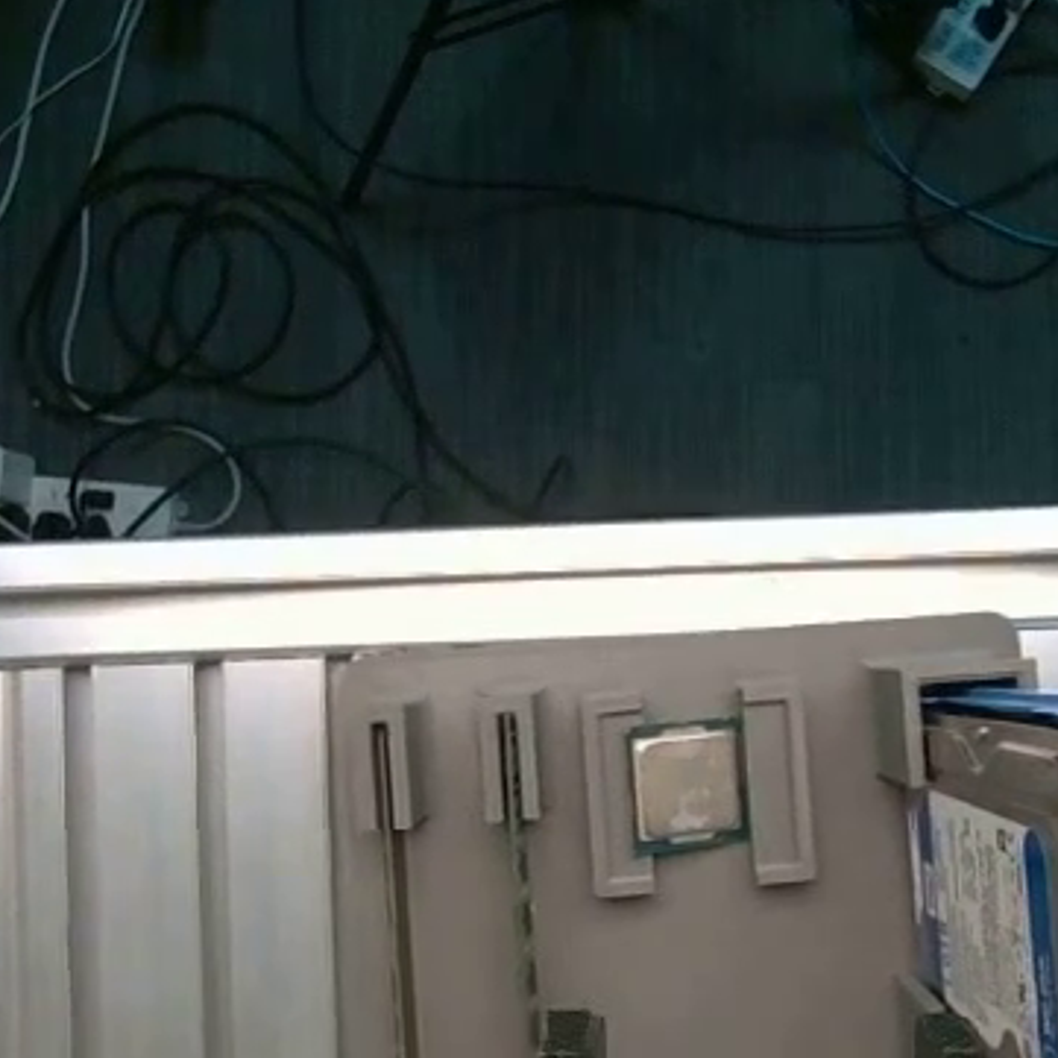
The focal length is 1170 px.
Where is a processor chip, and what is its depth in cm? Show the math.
Pixel: (684, 781)
Endpoints: (683, 724), (691, 847)
Size in the image = √((691 - 683)² + (847 - 724)²) = 123 px
Actual size ≈ 3.6 cm
Distance = focal length × actual size / size in the image = 1170 × 3.6 / 123 = 34.2 cm
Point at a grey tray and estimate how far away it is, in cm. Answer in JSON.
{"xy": [822, 892], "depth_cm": 34.8}
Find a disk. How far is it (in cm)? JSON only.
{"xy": [1018, 904], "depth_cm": 25.3}
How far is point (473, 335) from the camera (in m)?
1.177
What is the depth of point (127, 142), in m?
1.176
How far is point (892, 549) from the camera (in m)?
0.362
